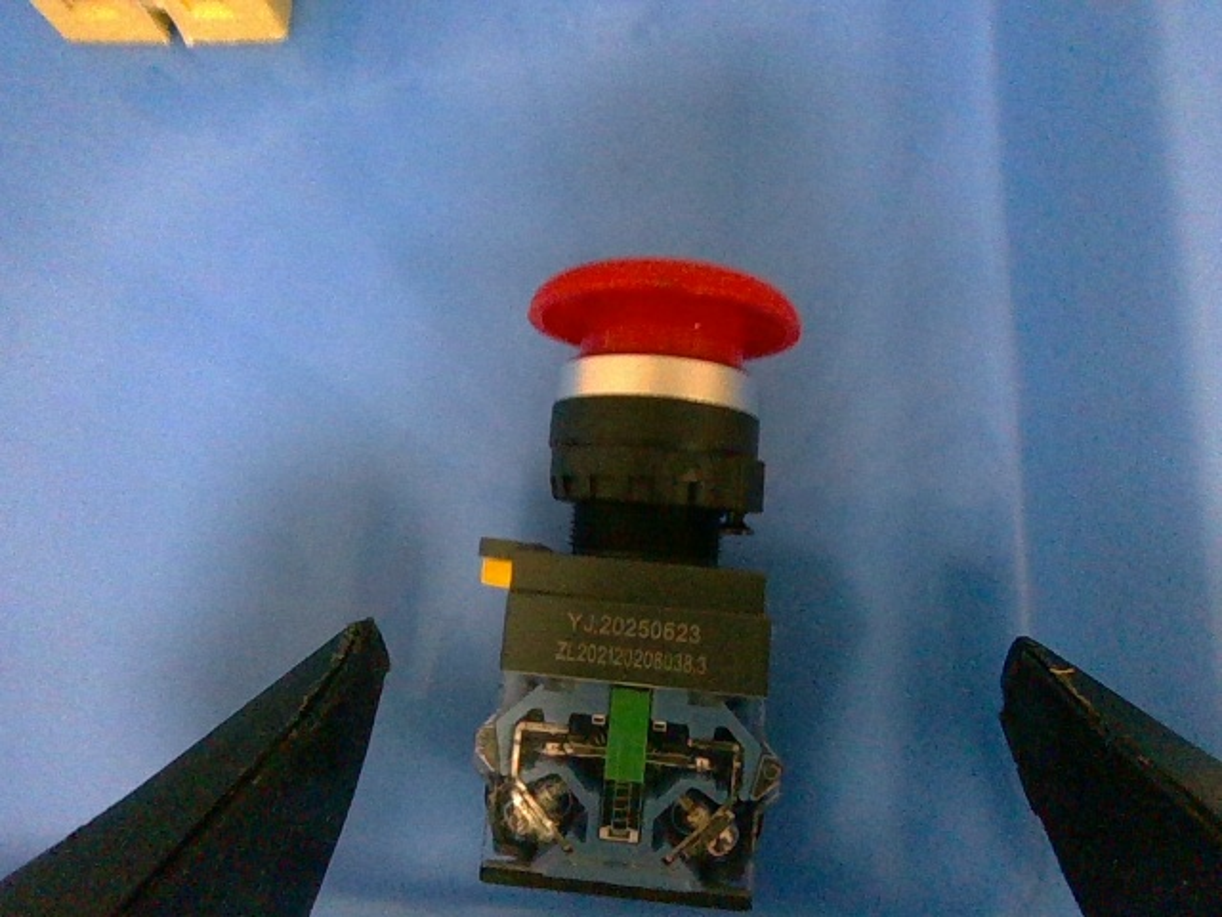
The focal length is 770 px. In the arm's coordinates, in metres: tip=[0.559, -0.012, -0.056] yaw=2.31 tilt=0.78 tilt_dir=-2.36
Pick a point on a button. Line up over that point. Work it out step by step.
Button: pixel (634, 575)
Spot straight below the gripper: (677, 630)
Offset right in the picture ≈ -0.006 m
Offset up in the picture ≈ 0.005 m
Picture right, in the arm's axes = (cos(yaw), sin(yaw)) = (cos(2.31), sin(2.31)) = (-0.674, 0.739)
Picture up, in the arm's axes = (-sin(yaw), cos(yaw)) = (-0.739, -0.674)
Move = offset right · picture right + offset up · picture up = -0.006 · (-0.674, 0.739) + 0.005 · (-0.739, -0.674) = (0.000, -0.008) m
New position = tip + move = (0.559, -0.012) + (0.000, -0.008) = (0.559, -0.020) m
Length of the move = √(0.000² + (-0.008)²) = 0.008 m
Lined up already (within 0.02 m)? 0.008 < 0.02, so yes
